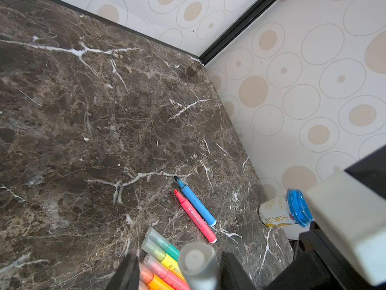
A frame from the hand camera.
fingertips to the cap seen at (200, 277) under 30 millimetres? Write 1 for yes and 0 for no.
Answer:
1
